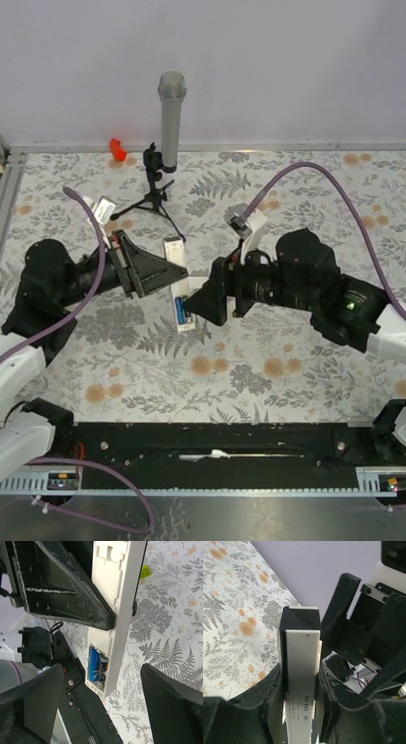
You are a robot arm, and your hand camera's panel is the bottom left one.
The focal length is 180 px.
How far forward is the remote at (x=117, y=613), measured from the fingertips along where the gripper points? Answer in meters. Approx. 0.02 meters.
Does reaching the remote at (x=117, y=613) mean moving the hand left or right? Right, as far as I can tell.
